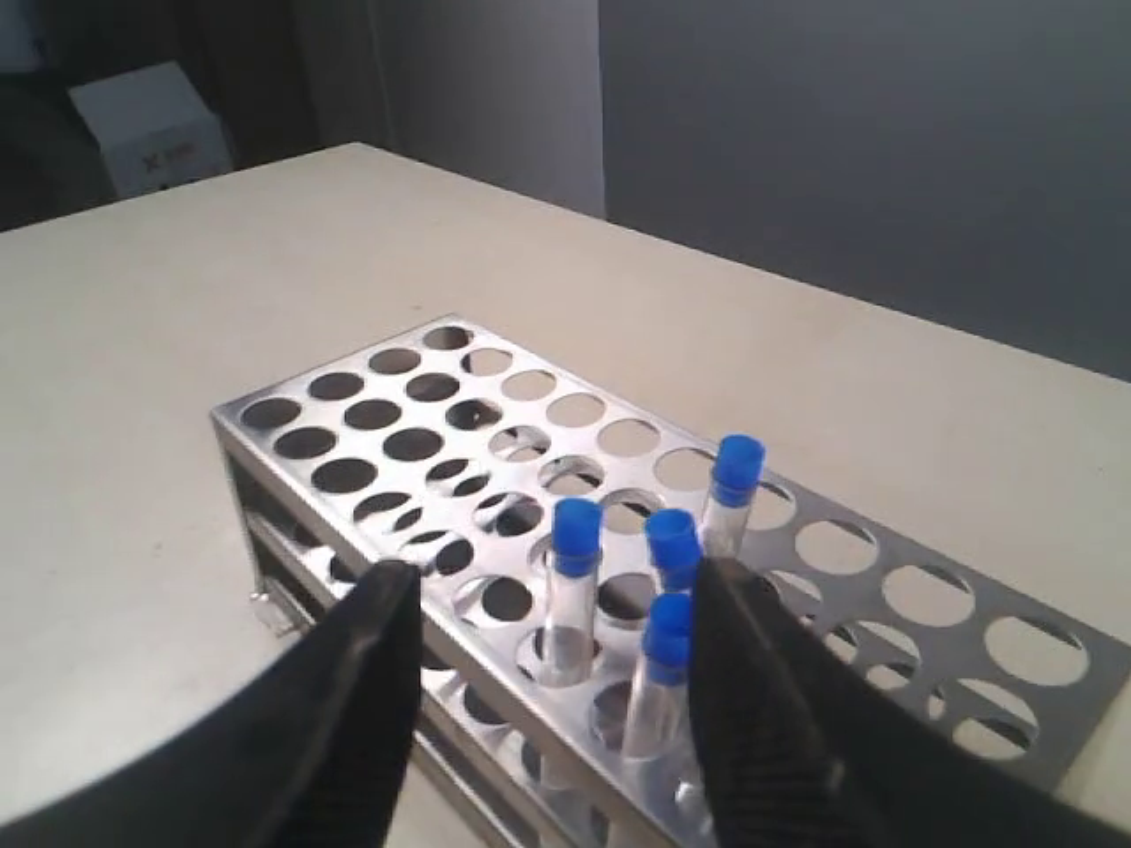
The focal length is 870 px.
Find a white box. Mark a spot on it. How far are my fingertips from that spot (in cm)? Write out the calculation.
Where the fingertips would meet: at (559, 619), depth ≈ 12.0 cm
White box: at (159, 136), depth ≈ 147.3 cm
Ahead = object depth − fingertip depth = 147.3 − 12.0 = 135.3 cm
Right of the fingertips ≈ -67.6 cm
Down from the fingertips ≈ -45.3 cm
Distance = √(ahead² + right² + down²) = √(135.3² + (-67.6)² + (-45.3)²) = 157.9 cm
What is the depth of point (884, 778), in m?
0.069
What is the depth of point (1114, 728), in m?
0.283
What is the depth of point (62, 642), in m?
0.341
